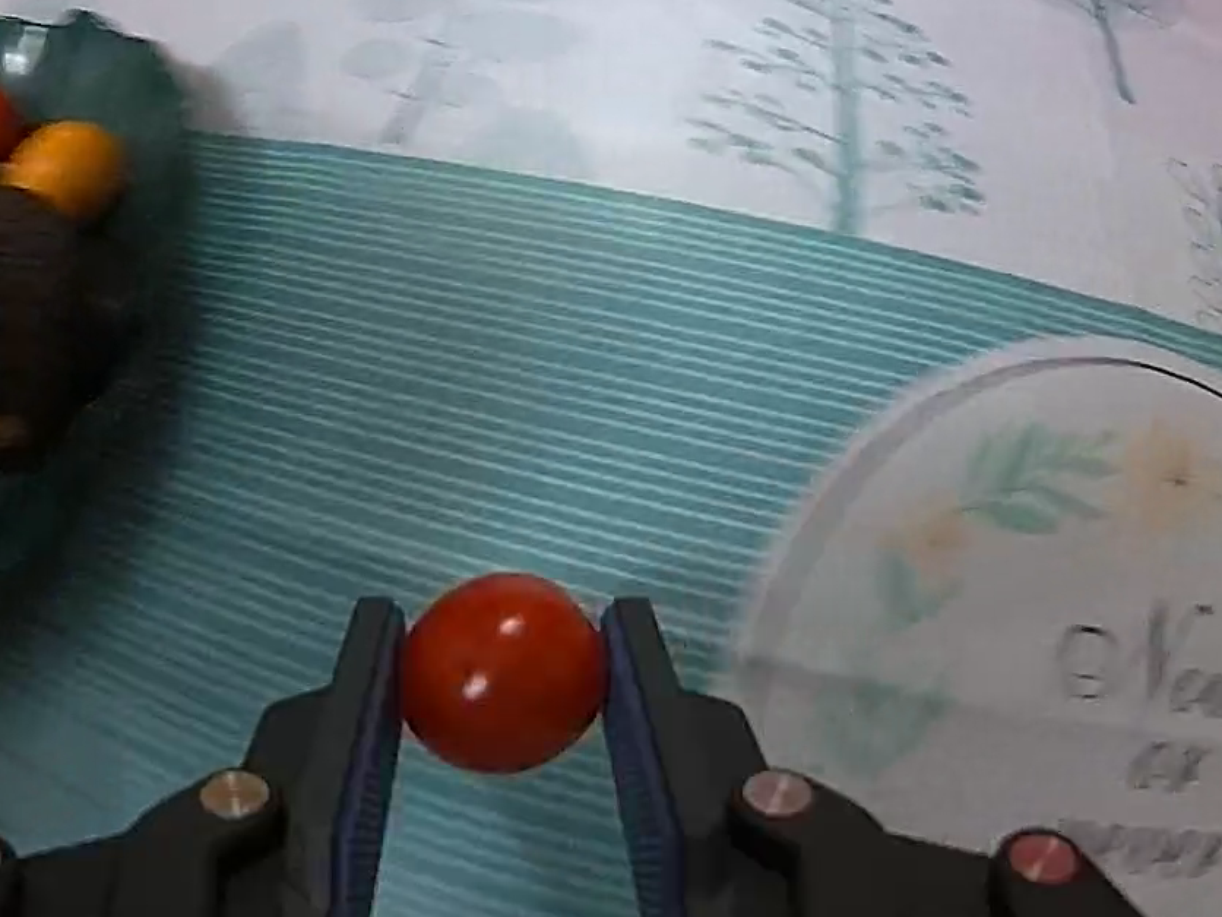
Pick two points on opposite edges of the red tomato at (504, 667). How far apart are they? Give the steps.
True size ≈ 2.6 cm
Endpoints: (504, 572), (504, 774)
Size in the image = 774 - 572 = 202 px
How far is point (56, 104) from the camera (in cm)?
26.2
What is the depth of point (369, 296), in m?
0.22
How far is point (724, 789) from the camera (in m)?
0.08
